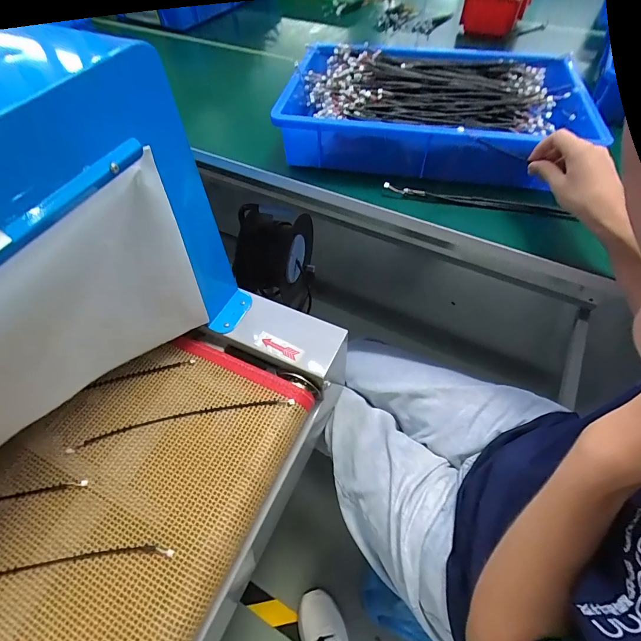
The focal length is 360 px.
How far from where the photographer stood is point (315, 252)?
1.289 m

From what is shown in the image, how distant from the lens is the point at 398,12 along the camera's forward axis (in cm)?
95.0

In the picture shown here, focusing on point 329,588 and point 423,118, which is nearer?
point 423,118

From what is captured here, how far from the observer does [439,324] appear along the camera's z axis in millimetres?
1342

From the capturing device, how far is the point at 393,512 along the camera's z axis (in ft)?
1.551

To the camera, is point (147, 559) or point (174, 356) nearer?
point (147, 559)

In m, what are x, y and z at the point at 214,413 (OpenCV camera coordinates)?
(-0.137, 0.121, 0.470)

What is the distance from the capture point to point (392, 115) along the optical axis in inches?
20.56

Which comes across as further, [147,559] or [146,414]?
[146,414]

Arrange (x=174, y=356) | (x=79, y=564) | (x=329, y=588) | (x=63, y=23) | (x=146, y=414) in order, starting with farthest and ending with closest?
(x=63, y=23)
(x=329, y=588)
(x=174, y=356)
(x=146, y=414)
(x=79, y=564)

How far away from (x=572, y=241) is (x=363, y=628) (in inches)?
35.14

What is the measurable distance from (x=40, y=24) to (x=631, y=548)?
1.836m

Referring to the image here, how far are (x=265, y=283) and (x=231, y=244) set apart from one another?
0.505m

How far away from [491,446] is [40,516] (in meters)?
0.537

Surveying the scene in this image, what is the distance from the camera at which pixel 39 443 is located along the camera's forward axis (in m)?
0.450

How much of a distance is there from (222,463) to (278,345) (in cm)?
16.7

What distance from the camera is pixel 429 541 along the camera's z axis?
0.428 m

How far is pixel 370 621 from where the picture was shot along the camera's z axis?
2.659 feet

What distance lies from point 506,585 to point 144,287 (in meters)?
0.437

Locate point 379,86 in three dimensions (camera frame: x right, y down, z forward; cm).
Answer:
(8.9, -35.5, 54.9)

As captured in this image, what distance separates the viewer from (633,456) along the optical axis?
0.191 metres

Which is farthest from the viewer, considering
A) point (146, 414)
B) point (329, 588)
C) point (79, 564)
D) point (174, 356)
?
point (329, 588)

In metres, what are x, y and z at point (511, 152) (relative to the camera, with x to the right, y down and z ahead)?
(0.250, -0.221, 0.474)
